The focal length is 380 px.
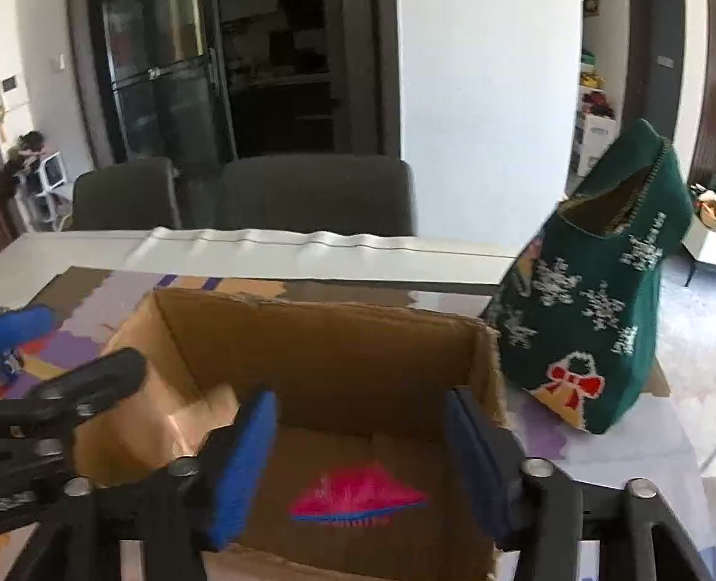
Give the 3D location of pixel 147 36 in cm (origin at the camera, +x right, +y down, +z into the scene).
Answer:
(-91.4, -110.0, 117.3)

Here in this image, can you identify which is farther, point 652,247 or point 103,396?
point 652,247

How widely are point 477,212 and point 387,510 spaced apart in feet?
3.949

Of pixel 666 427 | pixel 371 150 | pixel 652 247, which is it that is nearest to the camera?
pixel 652 247

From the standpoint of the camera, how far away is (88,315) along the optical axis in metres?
0.457

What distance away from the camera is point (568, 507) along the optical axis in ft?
0.192

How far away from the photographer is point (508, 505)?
0.067 metres

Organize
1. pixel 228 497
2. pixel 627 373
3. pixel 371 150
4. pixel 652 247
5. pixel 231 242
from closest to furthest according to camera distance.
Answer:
1. pixel 228 497
2. pixel 652 247
3. pixel 627 373
4. pixel 231 242
5. pixel 371 150

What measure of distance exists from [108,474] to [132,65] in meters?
1.797

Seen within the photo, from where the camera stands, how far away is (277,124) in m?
3.061

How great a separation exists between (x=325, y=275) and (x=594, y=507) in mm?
463

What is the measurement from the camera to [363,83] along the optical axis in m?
1.238

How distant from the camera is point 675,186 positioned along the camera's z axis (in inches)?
7.79

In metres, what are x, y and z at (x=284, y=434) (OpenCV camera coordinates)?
(-0.062, 0.121, 0.300)

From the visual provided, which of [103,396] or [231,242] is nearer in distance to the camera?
[103,396]

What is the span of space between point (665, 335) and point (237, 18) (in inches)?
153.29

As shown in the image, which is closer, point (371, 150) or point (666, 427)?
point (666, 427)

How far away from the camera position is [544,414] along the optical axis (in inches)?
11.90

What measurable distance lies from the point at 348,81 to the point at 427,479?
4.571ft

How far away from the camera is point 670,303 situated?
1.356 metres

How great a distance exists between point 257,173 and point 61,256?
48.1 cm

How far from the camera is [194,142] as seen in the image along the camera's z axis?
1462 millimetres

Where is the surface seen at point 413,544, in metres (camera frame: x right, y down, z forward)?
(0.038, 0.177, 0.219)
